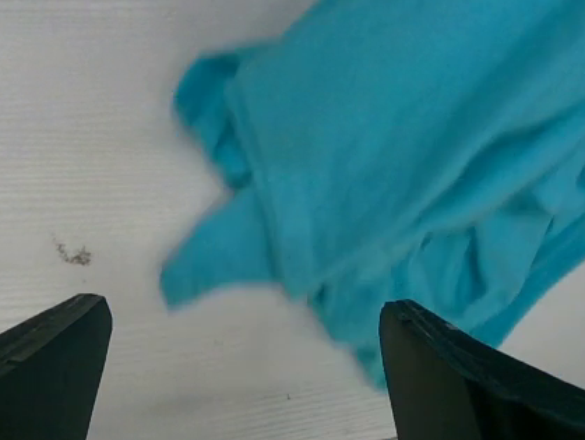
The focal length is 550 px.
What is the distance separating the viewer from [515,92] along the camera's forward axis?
24.1 cm

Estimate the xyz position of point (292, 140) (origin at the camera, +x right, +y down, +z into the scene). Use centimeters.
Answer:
(0.0, -3.6, 24.8)

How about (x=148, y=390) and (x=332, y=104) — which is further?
(x=148, y=390)

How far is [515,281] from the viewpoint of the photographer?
0.33 metres

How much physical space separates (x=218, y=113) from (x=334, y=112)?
6.4cm

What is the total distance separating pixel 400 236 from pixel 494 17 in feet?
0.34

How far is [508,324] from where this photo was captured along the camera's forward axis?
34.9 centimetres

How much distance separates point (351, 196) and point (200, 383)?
0.14 metres

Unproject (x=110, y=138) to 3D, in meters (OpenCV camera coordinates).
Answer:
(-0.089, -0.040, 0.264)

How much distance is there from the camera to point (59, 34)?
9.78 inches

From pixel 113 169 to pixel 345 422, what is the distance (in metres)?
0.20

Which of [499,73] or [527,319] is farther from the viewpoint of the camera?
[527,319]

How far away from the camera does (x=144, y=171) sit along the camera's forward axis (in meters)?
0.27

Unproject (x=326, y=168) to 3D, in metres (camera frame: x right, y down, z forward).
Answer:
(0.015, -0.024, 0.255)

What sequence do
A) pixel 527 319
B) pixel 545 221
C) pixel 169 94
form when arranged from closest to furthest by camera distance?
pixel 169 94 < pixel 545 221 < pixel 527 319

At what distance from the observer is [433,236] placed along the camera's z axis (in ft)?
1.00

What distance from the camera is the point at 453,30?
23.5 cm

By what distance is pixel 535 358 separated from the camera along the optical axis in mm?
373

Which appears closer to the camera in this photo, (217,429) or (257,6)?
(257,6)

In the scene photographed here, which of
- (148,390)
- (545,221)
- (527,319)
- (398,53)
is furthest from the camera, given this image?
(527,319)

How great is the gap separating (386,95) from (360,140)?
0.02 metres

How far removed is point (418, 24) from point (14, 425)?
0.21m

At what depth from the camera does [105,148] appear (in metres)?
0.26
